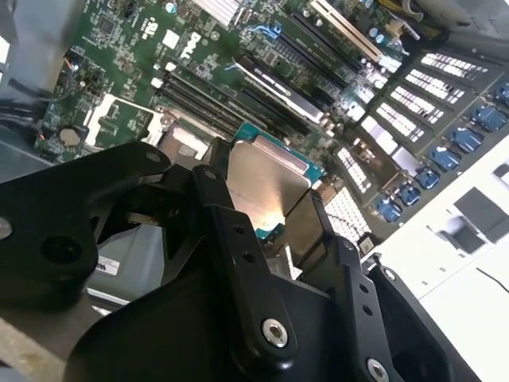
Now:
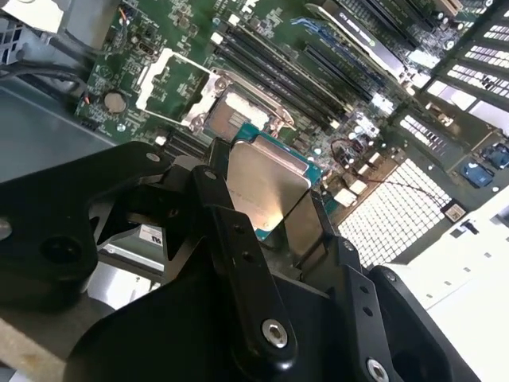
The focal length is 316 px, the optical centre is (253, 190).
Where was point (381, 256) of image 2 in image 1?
hidden
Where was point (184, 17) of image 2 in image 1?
[128, 62]
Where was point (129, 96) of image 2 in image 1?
[83, 131]
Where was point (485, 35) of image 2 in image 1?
[407, 78]
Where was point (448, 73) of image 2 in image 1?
[377, 110]
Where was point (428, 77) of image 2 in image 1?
[363, 111]
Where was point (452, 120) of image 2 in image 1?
[372, 157]
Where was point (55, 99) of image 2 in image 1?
[16, 133]
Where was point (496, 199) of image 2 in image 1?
[398, 233]
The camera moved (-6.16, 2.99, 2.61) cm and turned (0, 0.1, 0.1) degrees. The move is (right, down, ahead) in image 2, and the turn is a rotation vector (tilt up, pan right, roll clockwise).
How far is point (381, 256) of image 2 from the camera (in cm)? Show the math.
In image 1: hidden, so can't triangulate
Depth ≈ 30.1 cm
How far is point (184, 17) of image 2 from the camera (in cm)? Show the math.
In image 1: (128, 62)
Lens distortion: small
Without the rotation = (128, 62) rotated by (0, -0.1, -0.1) degrees = (127, 62)
Shift in x = 127 - 184 = -57 px
Pixels from centre = 127 - 253 = -126 px
Depth = (focal length × move right - pixels from centre × move ahead) / shift = (316 × (-6.16) - (-126) × 2.61) / (-57) = (-1946.56 - (-328.86)) / (-57) = -1617.7 / (-57) = 28.4 cm
